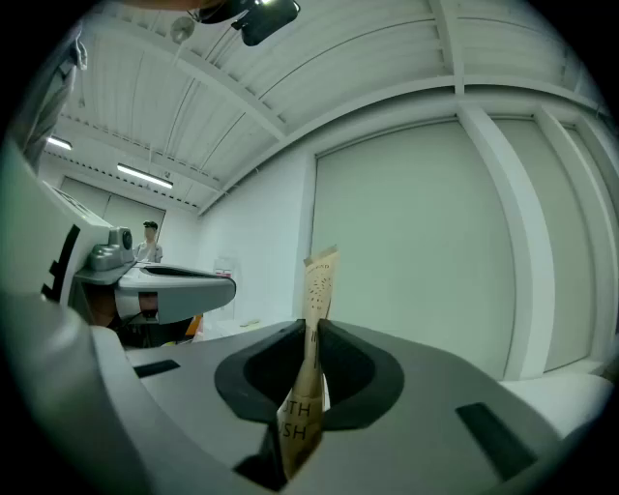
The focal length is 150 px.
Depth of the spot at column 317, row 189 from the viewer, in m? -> 1.467 m
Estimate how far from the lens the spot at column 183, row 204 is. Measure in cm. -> 344.5 cm
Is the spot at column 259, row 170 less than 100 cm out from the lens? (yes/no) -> no
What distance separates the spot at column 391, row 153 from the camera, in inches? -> 42.7 in
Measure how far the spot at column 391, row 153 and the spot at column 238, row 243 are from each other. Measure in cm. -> 202.8 cm
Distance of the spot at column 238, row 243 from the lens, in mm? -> 1855 mm
